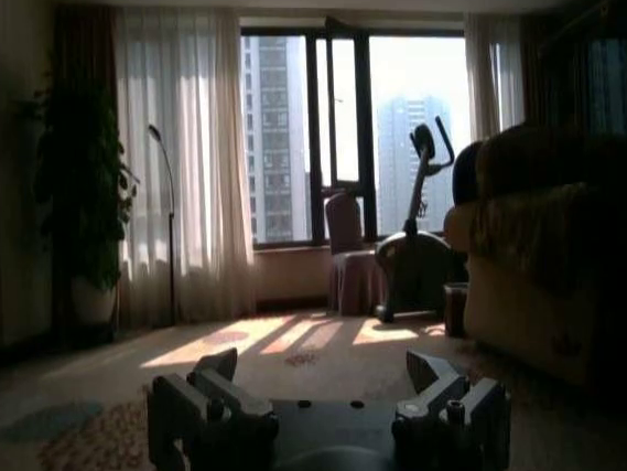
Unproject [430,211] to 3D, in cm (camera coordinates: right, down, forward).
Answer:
(129.3, -20.3, 399.9)

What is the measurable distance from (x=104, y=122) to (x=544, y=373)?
10.233 ft

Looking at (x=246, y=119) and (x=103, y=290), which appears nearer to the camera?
(x=103, y=290)

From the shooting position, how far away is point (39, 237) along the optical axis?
2.778 m

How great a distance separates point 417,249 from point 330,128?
1.377 meters

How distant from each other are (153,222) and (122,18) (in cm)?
148.9

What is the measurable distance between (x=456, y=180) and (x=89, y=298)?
2633mm

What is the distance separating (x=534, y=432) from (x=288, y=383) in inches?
40.56

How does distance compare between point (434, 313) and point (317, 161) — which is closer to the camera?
point (434, 313)

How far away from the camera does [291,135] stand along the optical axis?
381.1 centimetres

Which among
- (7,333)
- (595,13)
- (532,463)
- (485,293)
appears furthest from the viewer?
(595,13)

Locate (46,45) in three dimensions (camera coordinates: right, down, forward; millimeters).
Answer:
(-2299, -1225, 3021)

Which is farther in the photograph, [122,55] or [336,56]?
[336,56]

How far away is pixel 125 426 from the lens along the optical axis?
1.423 m

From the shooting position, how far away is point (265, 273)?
141.03 inches

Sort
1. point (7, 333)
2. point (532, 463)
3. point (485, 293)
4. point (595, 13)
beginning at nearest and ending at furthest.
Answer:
point (532, 463), point (485, 293), point (7, 333), point (595, 13)

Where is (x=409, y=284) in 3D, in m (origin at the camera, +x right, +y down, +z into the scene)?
(0.810, 0.306, 3.043)

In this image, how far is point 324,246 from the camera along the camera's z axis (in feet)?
12.110

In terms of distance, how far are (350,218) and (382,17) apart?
169.4cm

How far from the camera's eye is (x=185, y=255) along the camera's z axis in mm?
3394

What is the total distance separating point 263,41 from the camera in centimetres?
380.8

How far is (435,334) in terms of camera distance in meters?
2.438

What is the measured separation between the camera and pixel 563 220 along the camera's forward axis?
1.305 m
